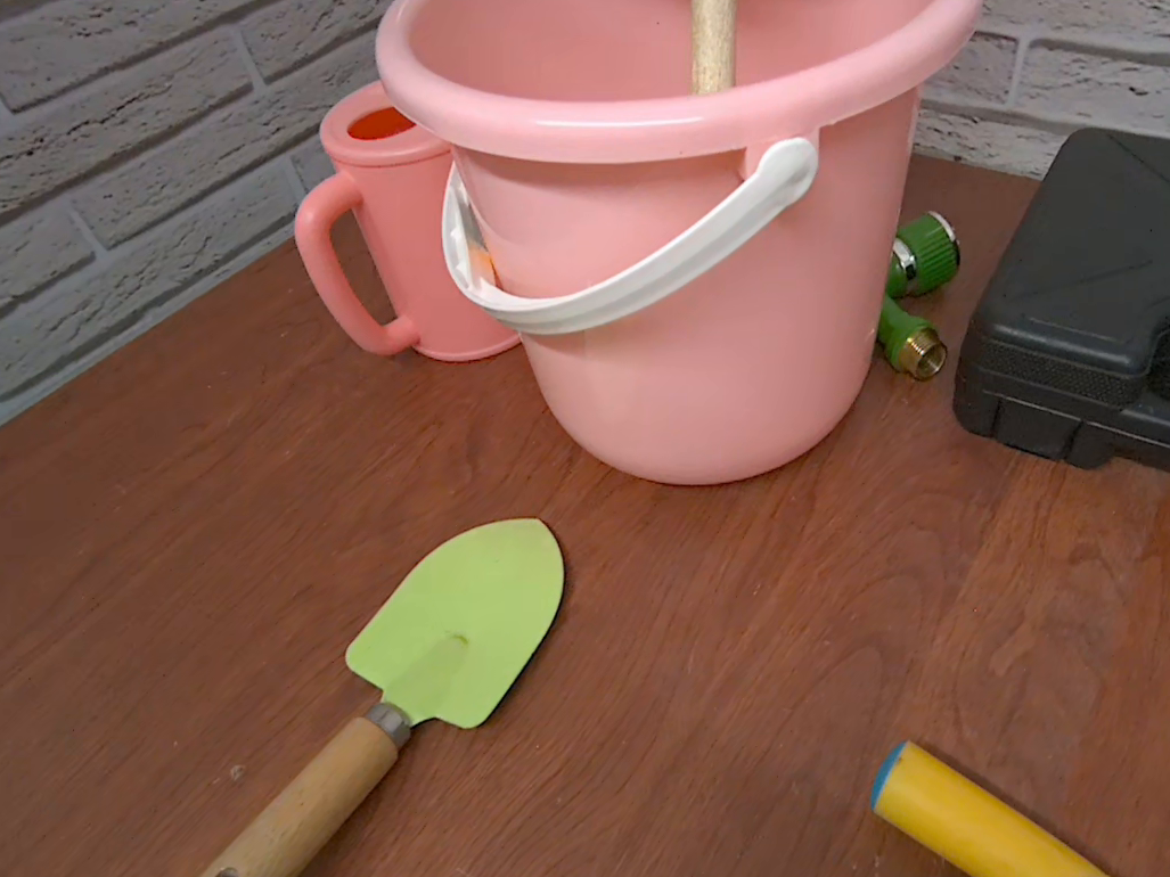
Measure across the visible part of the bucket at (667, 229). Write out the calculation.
True size ≈ 19.0 cm
Edges: (379, 66), (896, 227)
Size in pixels = sqrt((896 - 379)^2 + (227 - 66)^2) = 541 px
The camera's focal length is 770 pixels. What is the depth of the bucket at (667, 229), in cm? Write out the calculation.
Depth = focal length * true size / size in pixels = 770 * 19.0 / 541 = 27.0 cm
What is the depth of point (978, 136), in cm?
54.5
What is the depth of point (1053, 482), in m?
0.352
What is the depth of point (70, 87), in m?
0.503
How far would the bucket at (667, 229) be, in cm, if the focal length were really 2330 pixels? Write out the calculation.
Depth = focal length * true size / size in pixels = 2330 * 19.0 / 541 = 81.8 cm
